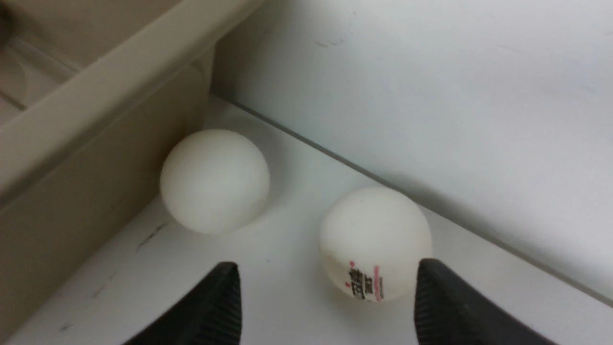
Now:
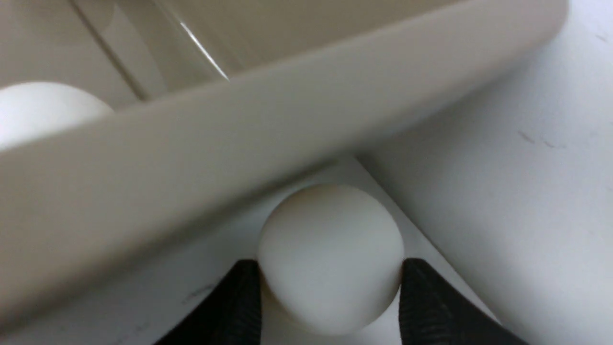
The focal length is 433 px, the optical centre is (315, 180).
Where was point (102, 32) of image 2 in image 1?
[19, 93]
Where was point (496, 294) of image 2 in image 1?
[371, 163]
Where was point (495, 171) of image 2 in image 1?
[322, 76]
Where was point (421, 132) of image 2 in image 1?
[270, 70]
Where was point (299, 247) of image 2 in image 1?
[184, 178]
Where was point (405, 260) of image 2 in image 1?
on the gripper
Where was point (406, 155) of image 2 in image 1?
[273, 91]
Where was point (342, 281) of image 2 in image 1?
[219, 188]
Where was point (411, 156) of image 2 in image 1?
[275, 90]
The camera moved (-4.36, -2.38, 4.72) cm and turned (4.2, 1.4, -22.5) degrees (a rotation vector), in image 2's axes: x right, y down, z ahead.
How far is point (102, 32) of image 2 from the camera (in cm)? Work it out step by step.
Same point in image 1: (19, 93)
Lens distortion: small
Corrected for the turn = (19, 93) rotated by (-4.2, -1.4, 22.5) degrees = (60, 16)
Disparity in x = 60 - 102 = -42 px
Pixels from centre = 60 - 315 = -255 px
Depth = (focal length * move right - pixels from centre * move ahead) / disparity = (433 * (-4.36) - (-255) * 4.72) / (-42) = (-1887.88 - (-1203.6)) / (-42) = -684.28 / (-42) = 16.3 cm
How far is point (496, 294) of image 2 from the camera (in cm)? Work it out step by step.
Same point in image 1: (371, 163)
Lens distortion: small
Corrected for the turn = (371, 163) rotated by (-4.2, -1.4, 22.5) degrees = (357, 215)
Disparity in x = 357 - 496 = -139 px
Pixels from centre = 357 - 315 = 42 px
Depth = (focal length * move right - pixels from centre * move ahead) / disparity = (433 * (-4.36) - 42 * 4.72) / (-139) = (-1887.88 - 198.24) / (-139) = -2086.12 / (-139) = 15.0 cm
